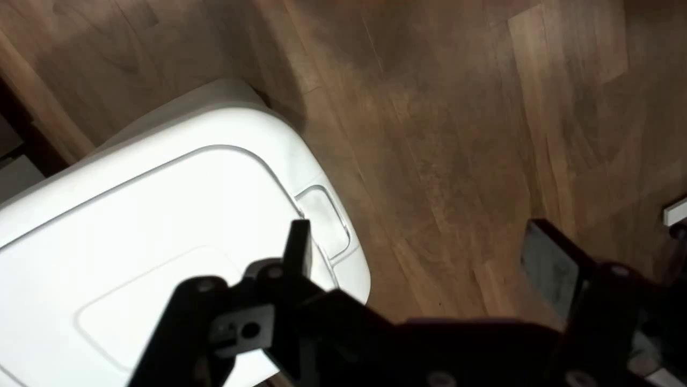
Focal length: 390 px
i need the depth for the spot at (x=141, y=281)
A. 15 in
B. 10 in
A
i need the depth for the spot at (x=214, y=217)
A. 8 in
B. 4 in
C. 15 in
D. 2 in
C
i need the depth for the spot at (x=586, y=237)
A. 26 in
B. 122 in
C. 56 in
C
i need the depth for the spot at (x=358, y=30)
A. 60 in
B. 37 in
B
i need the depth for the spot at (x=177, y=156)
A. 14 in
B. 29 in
A
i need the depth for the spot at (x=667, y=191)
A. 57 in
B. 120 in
A
